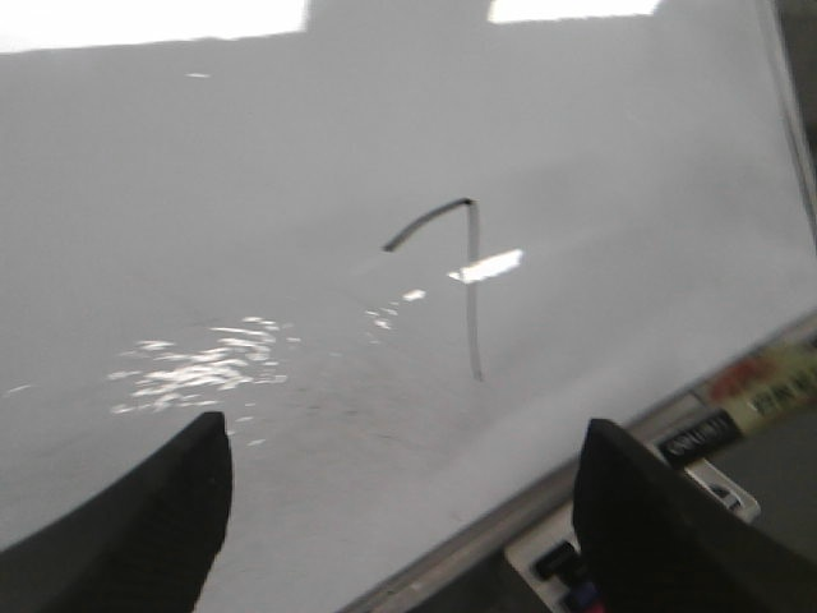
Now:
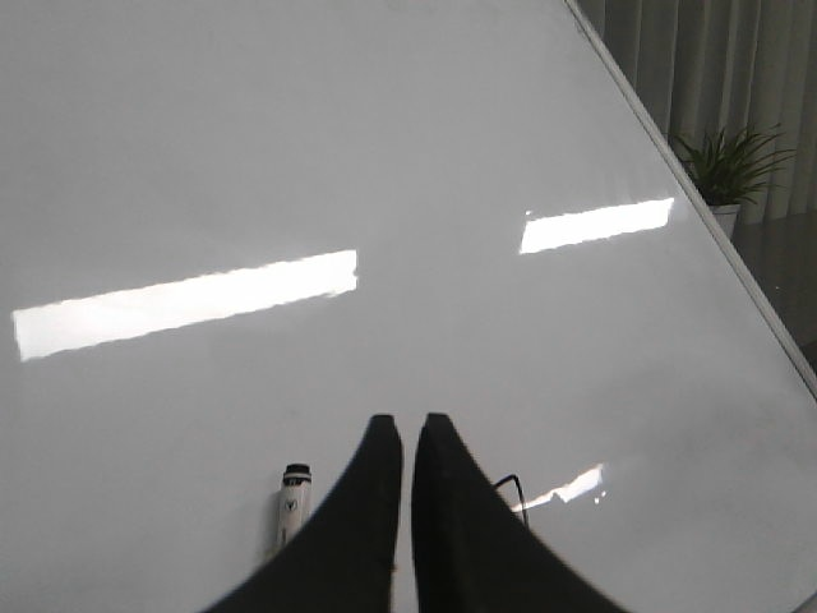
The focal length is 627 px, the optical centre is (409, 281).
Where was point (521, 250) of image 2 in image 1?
out of view
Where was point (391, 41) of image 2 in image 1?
out of view
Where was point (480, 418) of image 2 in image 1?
[418, 113]
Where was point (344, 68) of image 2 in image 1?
out of view
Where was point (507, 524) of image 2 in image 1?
on the gripper
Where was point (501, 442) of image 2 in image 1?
[439, 146]
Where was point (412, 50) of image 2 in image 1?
out of view
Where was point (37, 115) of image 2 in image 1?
out of view
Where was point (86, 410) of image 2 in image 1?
out of view
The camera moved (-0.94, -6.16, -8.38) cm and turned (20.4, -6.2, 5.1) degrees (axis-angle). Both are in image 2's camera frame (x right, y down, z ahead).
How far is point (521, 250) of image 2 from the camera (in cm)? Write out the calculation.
In image 1: out of view, so can't triangulate
Depth ~ 51.4 cm
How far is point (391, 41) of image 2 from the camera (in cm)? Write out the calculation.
In image 1: out of view, so can't triangulate
Depth ~ 56.3 cm
